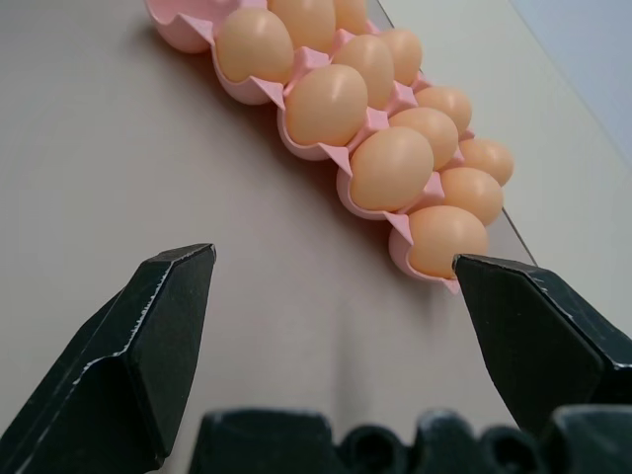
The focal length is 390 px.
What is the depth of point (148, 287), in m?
0.067
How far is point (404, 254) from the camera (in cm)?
20.1
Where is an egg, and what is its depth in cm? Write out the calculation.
Position in the image: (444, 231)
Endpoints: (413, 241), (487, 241)
Size in the image = 487 - 413 = 74 px
Actual size ≈ 3.8 cm
Depth = focal length · actual size / size in the image = 390 · 3.8 / 74 = 20.0 cm
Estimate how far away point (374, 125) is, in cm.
20.7
